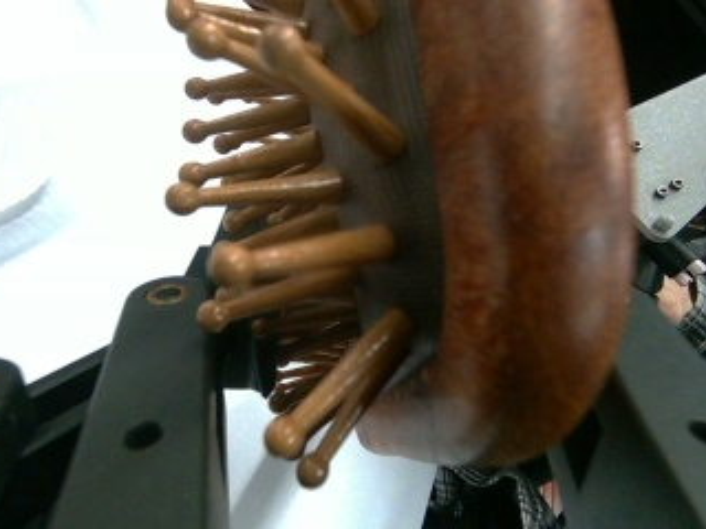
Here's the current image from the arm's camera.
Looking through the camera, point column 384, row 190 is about 7.1 cm away.
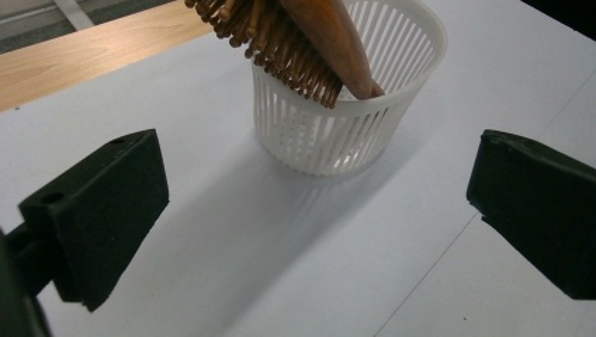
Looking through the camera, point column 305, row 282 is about 20.0 cm away.
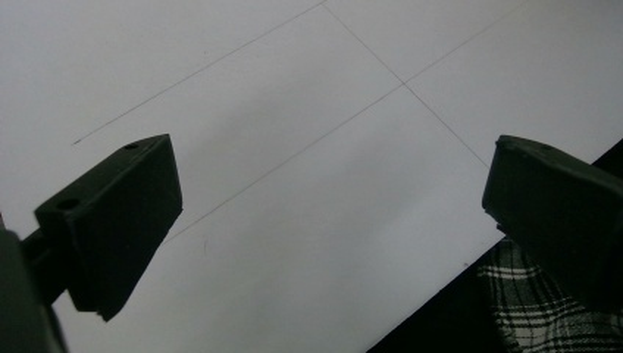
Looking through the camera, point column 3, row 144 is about 20.6 cm away.
